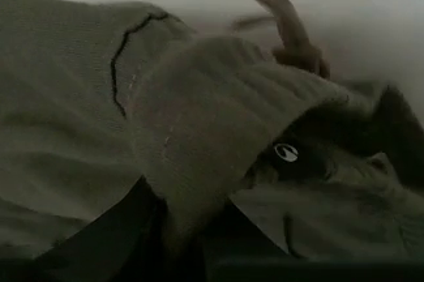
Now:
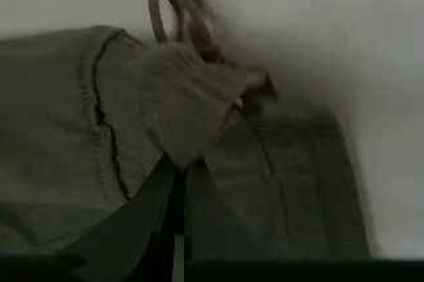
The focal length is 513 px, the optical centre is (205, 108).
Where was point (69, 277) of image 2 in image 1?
on the gripper
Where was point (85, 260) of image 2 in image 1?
on the gripper
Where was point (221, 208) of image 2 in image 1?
on the gripper
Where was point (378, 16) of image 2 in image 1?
out of view
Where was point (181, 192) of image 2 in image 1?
on the gripper
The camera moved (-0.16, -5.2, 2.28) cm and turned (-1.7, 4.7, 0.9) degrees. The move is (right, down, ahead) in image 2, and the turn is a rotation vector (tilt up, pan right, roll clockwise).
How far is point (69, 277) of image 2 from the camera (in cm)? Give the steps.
Match in image 1: it moves with the camera, so can't triangulate
Estimated depth ≈ 4.1 cm
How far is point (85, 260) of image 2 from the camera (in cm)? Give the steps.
Match in image 1: it moves with the camera, so can't triangulate
Estimated depth ≈ 7.5 cm
